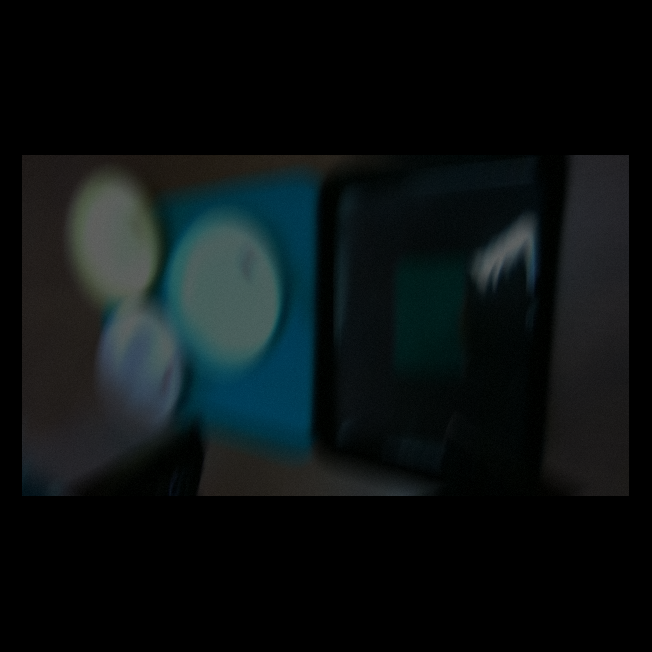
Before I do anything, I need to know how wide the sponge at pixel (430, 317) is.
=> Approx. 54 mm.
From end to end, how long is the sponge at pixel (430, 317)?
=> Approx. 91 mm.
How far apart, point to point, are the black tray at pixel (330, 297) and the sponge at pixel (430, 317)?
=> Approx. 100 mm.
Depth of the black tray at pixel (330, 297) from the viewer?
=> Approx. 310 mm.
